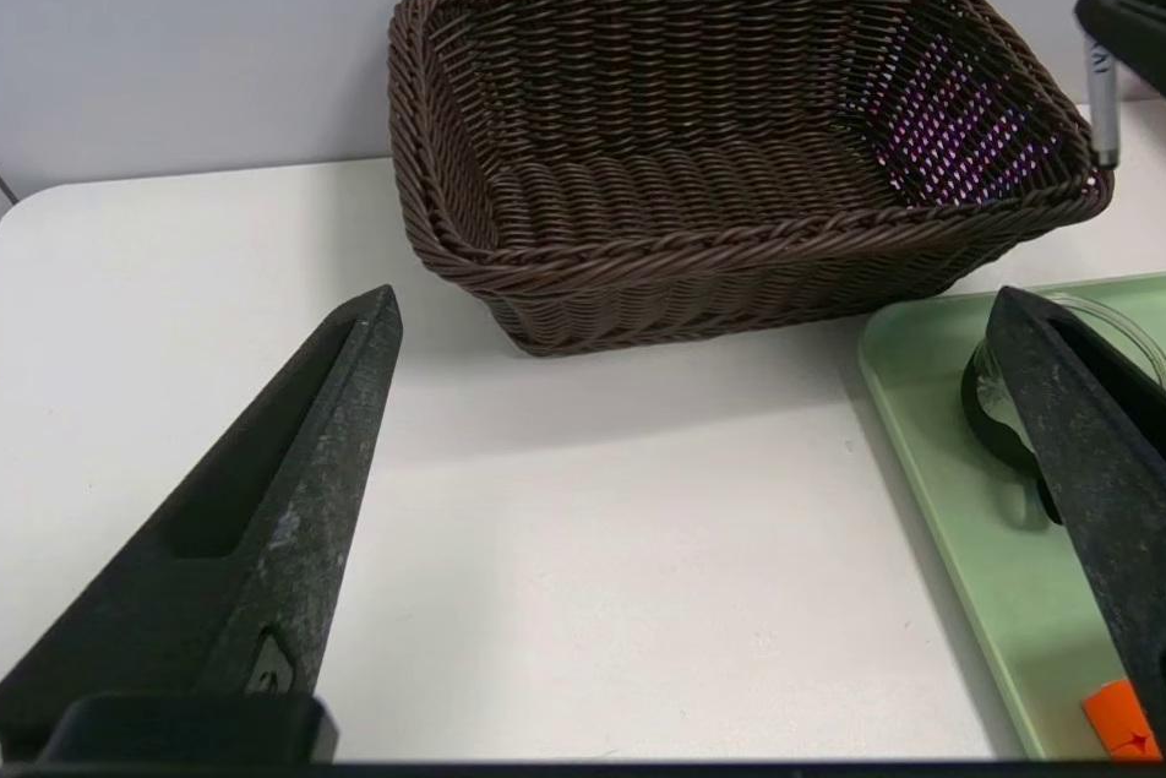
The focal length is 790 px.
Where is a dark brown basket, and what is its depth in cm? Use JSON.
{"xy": [720, 148], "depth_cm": 46.7}
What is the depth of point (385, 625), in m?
0.30
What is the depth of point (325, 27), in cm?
40.0
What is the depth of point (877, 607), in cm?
31.2
